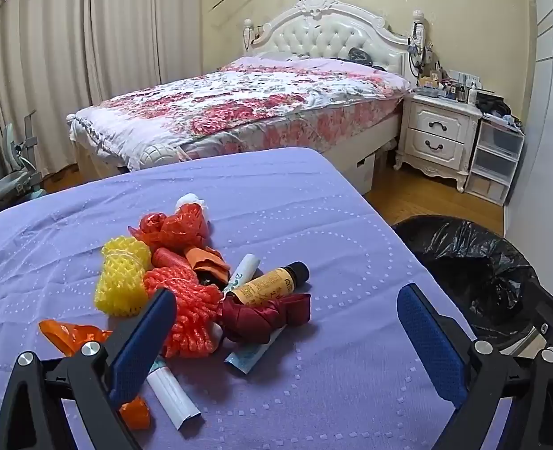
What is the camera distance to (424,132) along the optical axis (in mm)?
1533

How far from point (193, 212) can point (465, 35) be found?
88.36 inches

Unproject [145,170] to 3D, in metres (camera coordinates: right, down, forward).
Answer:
(-0.240, -0.097, 0.454)

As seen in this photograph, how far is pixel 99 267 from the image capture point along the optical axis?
0.844 feet

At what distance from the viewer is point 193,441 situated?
12.7 centimetres

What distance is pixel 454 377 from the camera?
2.26 inches

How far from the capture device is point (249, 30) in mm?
2451

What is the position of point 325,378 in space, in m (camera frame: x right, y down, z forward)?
(0.032, 0.105, 0.163)

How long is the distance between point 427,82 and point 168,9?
2728 mm

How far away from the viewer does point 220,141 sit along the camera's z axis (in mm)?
678

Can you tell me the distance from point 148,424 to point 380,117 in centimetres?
157.3

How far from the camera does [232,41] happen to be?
273.3 cm

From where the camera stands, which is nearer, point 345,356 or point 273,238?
point 345,356

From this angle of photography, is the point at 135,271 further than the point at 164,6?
No

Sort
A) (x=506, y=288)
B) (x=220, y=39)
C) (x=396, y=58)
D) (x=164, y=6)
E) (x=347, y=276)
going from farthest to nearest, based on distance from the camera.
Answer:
1. (x=220, y=39)
2. (x=164, y=6)
3. (x=396, y=58)
4. (x=506, y=288)
5. (x=347, y=276)

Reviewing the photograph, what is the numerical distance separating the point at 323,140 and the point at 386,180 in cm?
85.7

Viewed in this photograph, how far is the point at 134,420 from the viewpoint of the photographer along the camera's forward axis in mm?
123

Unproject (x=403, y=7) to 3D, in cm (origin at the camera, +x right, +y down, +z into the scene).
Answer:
(98.3, -169.2, 145.3)

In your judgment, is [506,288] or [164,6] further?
[164,6]

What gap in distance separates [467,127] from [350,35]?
122.8cm

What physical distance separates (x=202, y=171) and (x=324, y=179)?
197 mm

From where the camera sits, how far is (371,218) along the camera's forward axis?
0.999 ft

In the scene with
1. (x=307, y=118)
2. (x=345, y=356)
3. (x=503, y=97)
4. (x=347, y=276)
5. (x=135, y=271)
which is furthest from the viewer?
(x=503, y=97)
